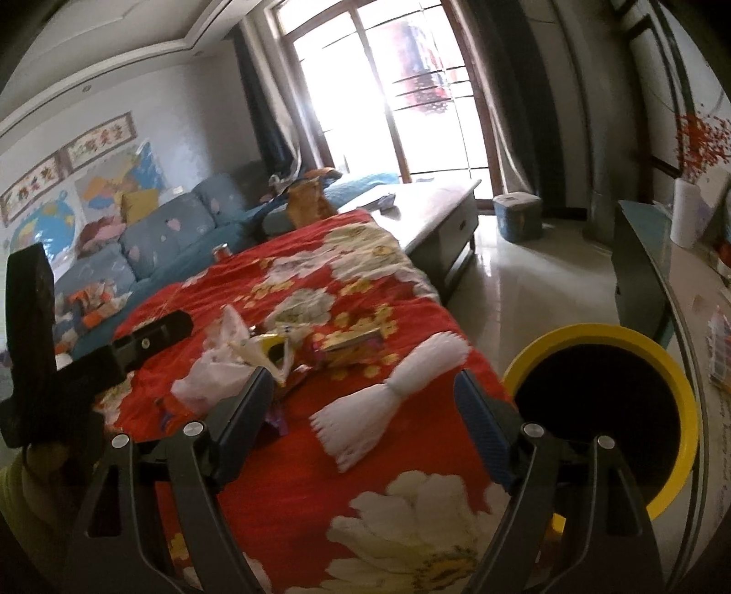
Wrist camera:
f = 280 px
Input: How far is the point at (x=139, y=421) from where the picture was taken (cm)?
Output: Approximately 27.3 cm.
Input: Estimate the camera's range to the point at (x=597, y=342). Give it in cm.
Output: Approximately 26.7 cm.
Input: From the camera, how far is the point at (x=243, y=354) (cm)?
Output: Approximately 26.2 cm.
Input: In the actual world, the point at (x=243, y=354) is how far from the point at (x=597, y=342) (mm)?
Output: Approximately 425 mm.
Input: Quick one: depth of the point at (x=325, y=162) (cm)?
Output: Approximately 262.7 cm.
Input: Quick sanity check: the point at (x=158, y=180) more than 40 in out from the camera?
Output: Yes.
